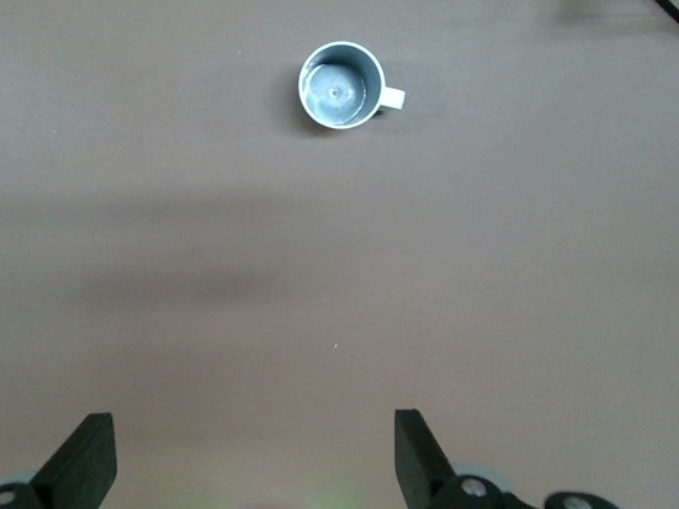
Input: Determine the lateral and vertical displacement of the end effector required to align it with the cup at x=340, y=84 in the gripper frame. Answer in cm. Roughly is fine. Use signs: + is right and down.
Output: 7, -20
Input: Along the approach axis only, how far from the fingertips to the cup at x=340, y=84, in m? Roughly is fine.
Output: 0.40
